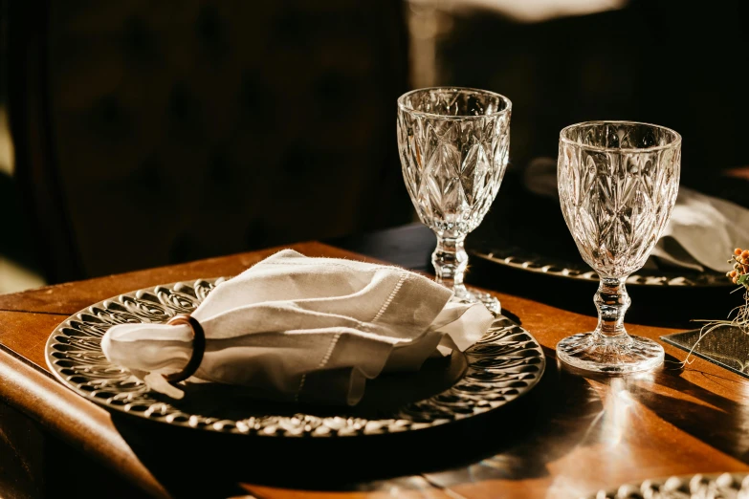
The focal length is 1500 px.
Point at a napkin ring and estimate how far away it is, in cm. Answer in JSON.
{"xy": [195, 347], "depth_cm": 95.1}
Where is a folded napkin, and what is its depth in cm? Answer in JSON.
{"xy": [305, 330], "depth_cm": 96.9}
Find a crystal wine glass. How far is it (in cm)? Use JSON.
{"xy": [616, 227], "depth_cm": 105.3}
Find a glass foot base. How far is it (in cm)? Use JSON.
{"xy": [609, 353], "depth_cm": 108.4}
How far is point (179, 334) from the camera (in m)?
0.961
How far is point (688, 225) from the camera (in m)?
1.257
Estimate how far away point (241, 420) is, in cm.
92.1
